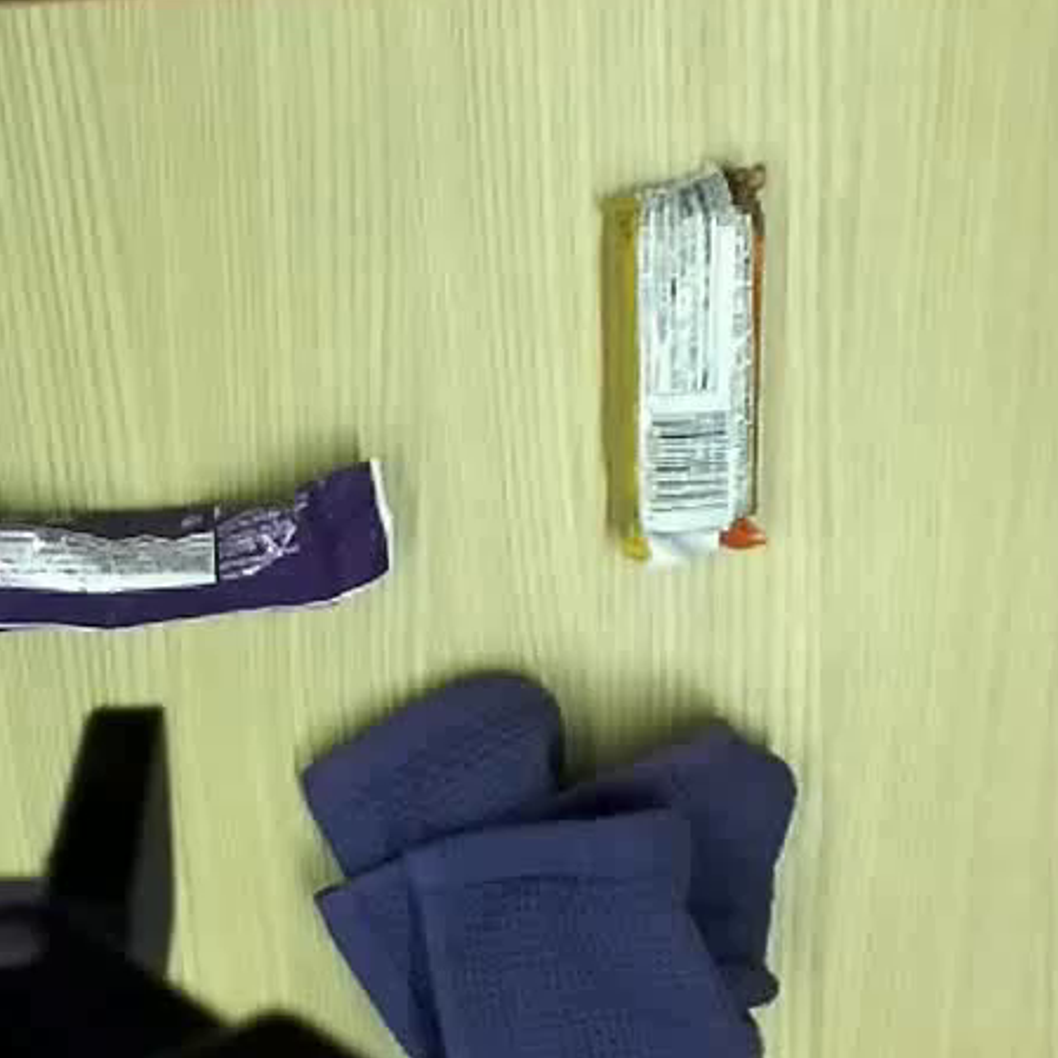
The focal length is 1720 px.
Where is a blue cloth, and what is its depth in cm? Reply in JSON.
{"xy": [594, 939], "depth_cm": 53.5}
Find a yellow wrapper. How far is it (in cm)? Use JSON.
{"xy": [684, 333], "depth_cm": 52.4}
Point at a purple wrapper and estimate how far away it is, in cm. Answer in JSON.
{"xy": [168, 559], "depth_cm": 53.7}
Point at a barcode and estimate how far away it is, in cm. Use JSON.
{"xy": [691, 467], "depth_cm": 53.8}
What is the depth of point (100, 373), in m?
0.548
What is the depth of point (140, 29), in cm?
51.5
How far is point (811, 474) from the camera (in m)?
0.565
